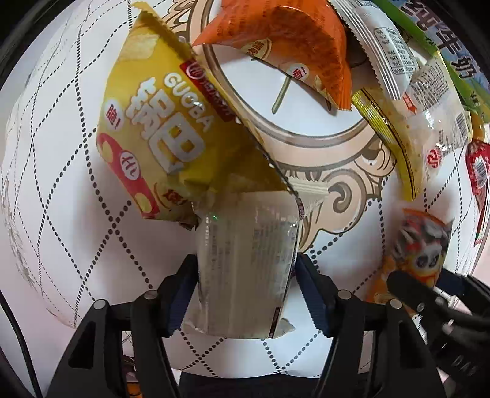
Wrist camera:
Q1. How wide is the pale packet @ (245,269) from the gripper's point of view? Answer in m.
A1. 0.046 m.

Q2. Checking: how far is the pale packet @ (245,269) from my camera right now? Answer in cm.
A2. 8.6 cm.

